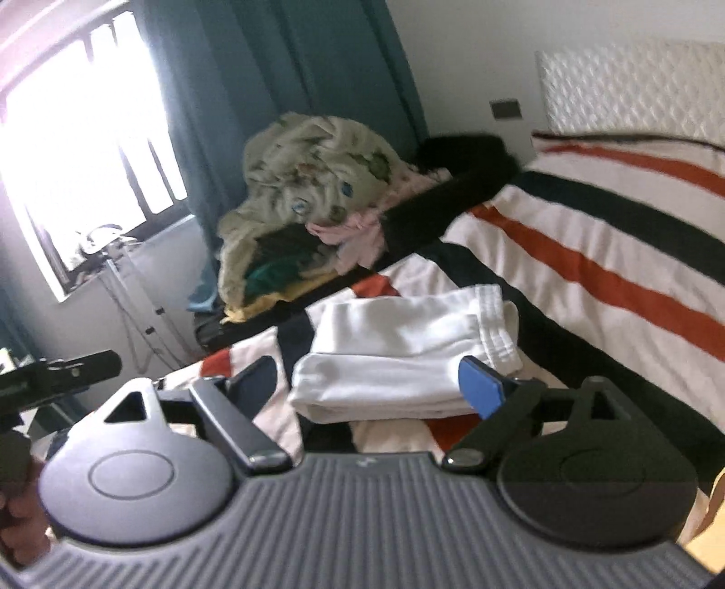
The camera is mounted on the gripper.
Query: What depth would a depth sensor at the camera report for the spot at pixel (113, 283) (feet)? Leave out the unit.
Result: 4.2
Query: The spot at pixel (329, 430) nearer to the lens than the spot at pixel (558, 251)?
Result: yes
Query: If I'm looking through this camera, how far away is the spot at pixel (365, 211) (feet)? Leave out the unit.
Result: 4.5
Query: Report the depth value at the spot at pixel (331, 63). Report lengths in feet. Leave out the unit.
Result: 5.1
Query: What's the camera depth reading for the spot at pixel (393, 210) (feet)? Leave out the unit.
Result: 4.0
